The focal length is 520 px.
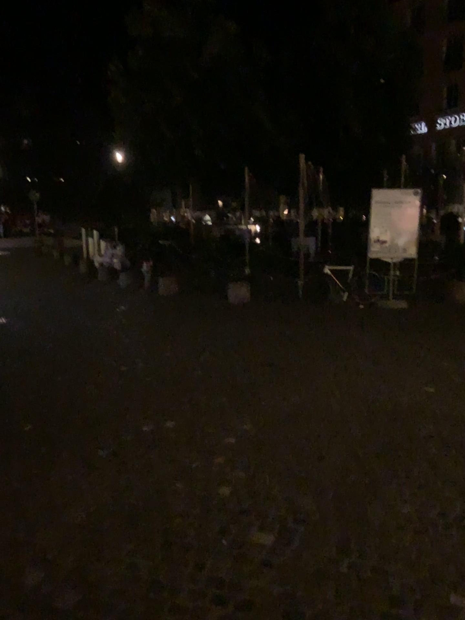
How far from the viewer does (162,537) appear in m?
2.79

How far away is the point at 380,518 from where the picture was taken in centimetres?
292

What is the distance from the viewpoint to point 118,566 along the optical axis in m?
2.54

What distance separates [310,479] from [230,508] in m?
0.61

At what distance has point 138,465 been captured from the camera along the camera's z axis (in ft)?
12.1

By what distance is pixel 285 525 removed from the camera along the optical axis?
287 centimetres

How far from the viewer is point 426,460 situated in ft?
11.8

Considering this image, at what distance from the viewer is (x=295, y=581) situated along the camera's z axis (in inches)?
95.0

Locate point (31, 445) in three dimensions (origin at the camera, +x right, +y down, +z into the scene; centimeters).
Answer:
(-157, 112, 407)

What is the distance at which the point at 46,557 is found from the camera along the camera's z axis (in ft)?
8.68

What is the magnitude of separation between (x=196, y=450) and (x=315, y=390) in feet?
5.08

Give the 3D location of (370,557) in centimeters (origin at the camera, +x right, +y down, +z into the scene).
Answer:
(69, 126, 258)

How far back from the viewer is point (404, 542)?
8.86 feet

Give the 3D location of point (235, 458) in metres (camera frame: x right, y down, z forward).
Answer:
(0.02, 1.11, 3.74)

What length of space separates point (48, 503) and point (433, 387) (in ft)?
11.4

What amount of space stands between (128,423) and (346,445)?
5.97 ft
